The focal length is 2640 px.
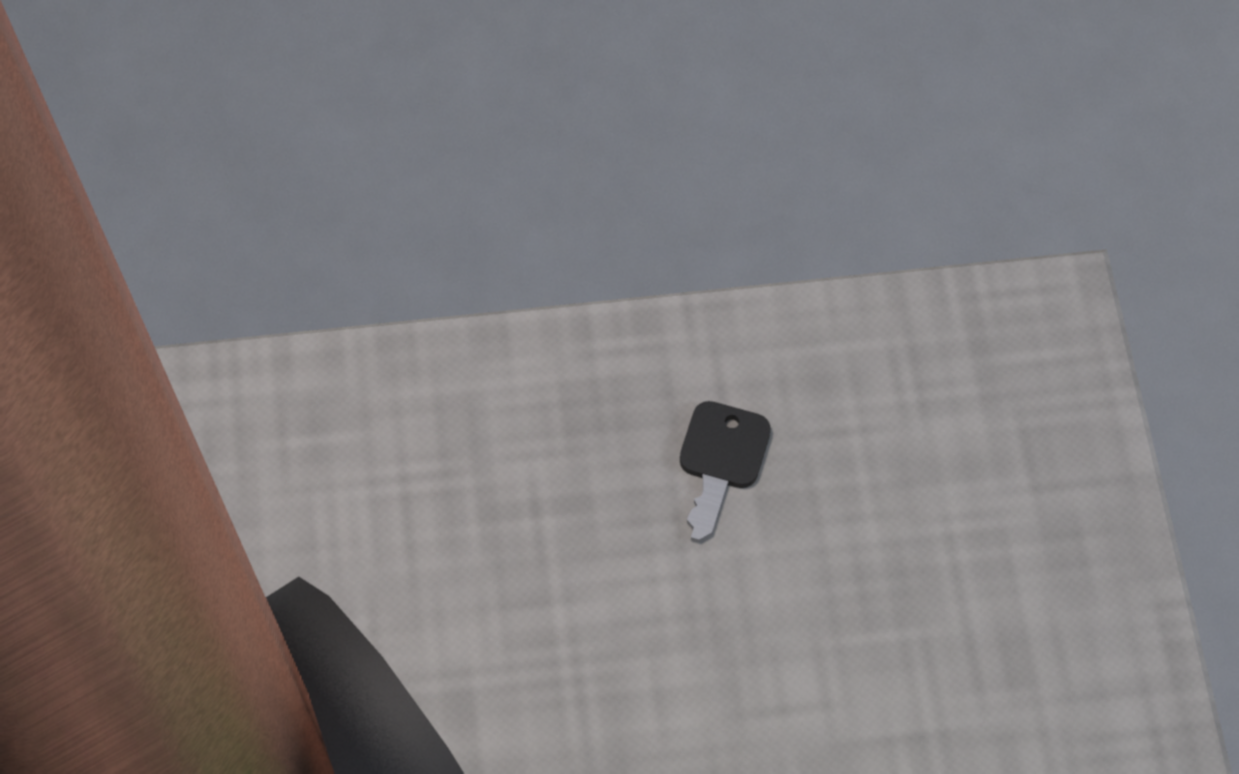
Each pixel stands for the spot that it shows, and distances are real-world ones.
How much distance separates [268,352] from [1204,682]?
0.267 meters

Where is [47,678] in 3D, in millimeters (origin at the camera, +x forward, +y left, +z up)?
(414, 90, -46)

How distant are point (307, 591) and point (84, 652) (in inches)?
4.92

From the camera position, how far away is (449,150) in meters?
1.761

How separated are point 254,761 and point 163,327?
1260mm

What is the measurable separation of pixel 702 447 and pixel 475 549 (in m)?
0.067

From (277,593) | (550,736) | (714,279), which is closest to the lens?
(277,593)

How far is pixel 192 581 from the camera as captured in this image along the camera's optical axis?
1.415 ft

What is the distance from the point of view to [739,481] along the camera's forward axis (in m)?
0.710

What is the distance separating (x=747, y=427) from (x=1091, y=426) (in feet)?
0.309

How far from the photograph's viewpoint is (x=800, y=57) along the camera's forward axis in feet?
5.902

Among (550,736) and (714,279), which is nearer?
(550,736)

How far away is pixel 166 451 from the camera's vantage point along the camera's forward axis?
421 mm

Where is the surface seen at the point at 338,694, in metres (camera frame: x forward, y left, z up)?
(0.510, 0.054, -0.059)

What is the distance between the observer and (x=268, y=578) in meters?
0.698

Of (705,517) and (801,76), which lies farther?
(801,76)

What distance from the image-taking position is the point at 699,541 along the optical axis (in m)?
0.704

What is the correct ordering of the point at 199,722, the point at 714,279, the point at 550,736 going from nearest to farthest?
the point at 199,722, the point at 550,736, the point at 714,279

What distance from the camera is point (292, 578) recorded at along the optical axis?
69.9 cm

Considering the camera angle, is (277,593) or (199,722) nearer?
(199,722)

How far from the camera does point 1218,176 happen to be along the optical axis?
1.761 meters

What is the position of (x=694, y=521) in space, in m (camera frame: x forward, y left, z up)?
(0.705, -0.020, -0.036)

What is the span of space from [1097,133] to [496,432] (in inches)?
44.43
